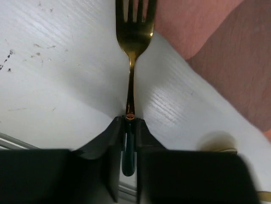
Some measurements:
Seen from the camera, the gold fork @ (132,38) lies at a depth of 0.11 m.
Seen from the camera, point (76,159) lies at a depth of 0.04 m.
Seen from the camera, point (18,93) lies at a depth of 0.13 m.
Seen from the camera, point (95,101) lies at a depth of 0.14 m.
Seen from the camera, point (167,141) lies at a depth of 0.17 m.
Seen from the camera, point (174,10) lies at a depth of 0.10 m.
